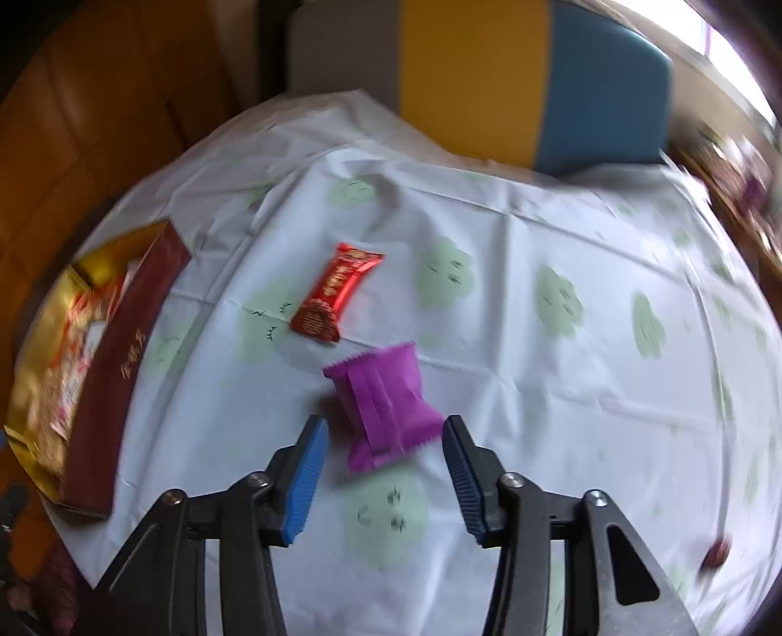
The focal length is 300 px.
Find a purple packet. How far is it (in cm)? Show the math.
Pixel: (379, 385)
Opposite edges: (366, 353), (400, 457)
Size in pixels = √((400 - 366)² + (457 - 353)²) = 109 px
Actual size ≈ 5.8 cm
Distance = focal length · actual size / size in pixels = 300 · 5.8 / 109 = 16.0 cm
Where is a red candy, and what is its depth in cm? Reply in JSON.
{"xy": [316, 319], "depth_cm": 19.1}
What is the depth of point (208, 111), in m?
0.84
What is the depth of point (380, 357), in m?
0.16
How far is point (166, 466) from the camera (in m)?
0.15
